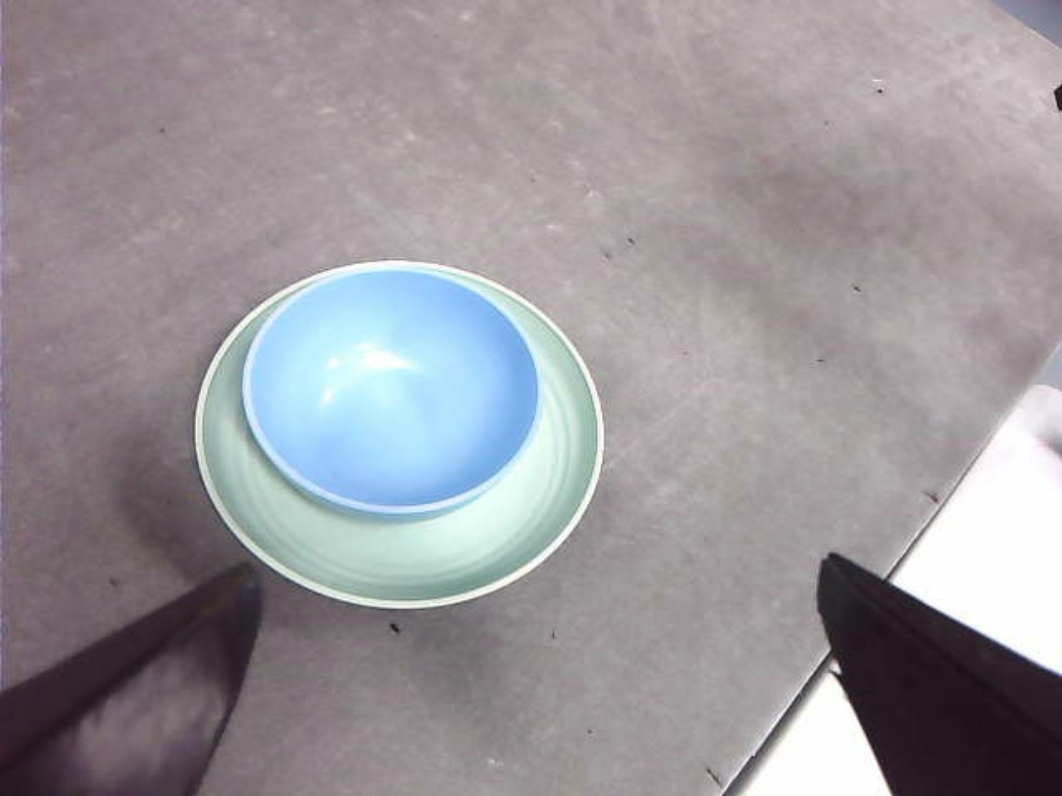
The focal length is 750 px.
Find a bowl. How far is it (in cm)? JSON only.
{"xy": [392, 380], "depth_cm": 41.9}
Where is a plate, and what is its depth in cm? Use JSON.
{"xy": [458, 554], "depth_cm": 35.8}
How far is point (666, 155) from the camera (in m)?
0.573
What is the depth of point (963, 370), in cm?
51.1
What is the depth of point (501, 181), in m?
0.520
